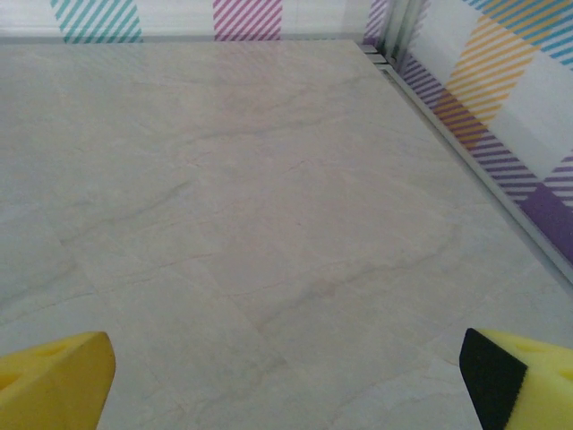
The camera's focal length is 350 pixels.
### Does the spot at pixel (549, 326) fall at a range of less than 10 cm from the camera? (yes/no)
no

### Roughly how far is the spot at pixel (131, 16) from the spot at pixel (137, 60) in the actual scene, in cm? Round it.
7 cm

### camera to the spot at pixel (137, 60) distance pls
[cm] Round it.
38 cm

